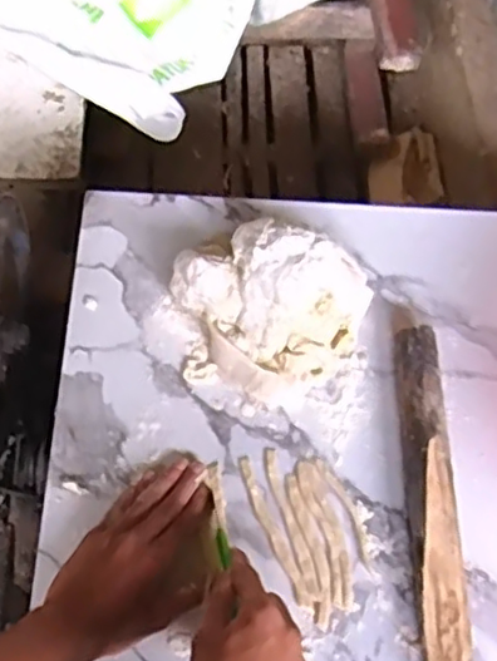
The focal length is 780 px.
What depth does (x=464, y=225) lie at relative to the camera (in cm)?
80.7

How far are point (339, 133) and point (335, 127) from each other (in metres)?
0.018

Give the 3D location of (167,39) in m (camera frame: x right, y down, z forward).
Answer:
(-0.112, -0.398, 1.073)

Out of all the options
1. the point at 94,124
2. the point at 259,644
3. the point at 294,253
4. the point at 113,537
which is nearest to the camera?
the point at 259,644

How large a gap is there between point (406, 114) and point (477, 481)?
2.725 feet

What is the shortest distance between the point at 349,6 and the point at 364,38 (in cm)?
7.3

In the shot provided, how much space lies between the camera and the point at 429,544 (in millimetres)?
626

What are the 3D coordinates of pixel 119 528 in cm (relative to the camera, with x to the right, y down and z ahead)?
(-10.1, 15.6, 60.5)

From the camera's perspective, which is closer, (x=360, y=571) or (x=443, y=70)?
(x=360, y=571)

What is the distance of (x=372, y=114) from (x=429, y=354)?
0.701m

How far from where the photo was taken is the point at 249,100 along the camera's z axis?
1.324m

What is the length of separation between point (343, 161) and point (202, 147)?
9.04 inches

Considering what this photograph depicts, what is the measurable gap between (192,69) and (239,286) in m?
0.519

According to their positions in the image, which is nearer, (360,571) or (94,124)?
(360,571)

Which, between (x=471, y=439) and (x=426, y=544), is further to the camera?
(x=471, y=439)

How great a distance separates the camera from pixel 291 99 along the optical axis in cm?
134.6

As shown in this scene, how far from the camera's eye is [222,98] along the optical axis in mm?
1311

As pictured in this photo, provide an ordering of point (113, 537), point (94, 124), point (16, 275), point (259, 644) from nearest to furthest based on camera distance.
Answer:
point (259, 644) < point (113, 537) < point (16, 275) < point (94, 124)

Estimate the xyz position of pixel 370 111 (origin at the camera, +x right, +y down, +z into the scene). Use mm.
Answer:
(193, -352, 1294)

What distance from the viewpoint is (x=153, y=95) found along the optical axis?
1.029 m

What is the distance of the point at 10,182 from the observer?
3.308ft

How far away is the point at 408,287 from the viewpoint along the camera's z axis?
762 millimetres

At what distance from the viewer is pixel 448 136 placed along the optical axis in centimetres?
127.7
